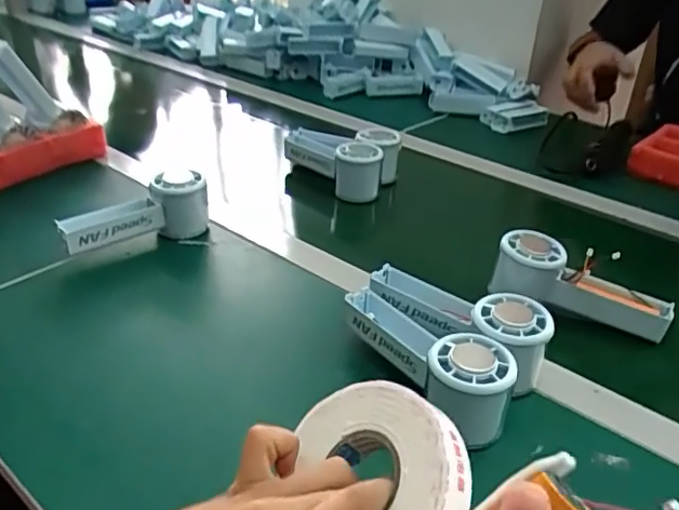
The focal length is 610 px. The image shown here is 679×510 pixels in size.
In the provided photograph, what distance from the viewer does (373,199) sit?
74.2 centimetres

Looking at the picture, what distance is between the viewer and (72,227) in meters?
0.566

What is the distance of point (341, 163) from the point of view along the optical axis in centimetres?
71.9

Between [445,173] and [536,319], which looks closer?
[536,319]

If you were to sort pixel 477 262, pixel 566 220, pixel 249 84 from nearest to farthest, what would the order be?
pixel 566 220 < pixel 477 262 < pixel 249 84

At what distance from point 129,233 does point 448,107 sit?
647 millimetres

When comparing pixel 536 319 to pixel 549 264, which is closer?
pixel 536 319

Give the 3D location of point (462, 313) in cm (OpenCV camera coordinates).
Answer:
(9.7, 4.6, 48.0)

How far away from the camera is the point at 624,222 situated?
712 mm

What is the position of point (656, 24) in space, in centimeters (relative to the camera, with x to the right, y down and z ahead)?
(56.0, -40.8, 107.8)

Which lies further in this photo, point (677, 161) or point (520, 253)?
point (677, 161)

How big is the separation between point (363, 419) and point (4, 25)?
172.9 cm

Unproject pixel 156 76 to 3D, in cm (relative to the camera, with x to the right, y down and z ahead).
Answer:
(-37.3, -36.4, 124.2)

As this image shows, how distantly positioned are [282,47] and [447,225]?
0.452 m

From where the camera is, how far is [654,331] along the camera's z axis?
1.714 ft

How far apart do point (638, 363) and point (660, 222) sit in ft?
0.642

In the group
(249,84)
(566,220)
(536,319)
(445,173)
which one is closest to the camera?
(536,319)

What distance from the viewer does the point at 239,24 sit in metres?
1.193

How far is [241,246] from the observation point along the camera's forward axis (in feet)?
2.083

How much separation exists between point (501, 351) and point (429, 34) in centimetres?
84.7

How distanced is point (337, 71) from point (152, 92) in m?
0.395

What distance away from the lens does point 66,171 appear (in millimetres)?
743

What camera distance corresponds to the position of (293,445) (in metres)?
0.281
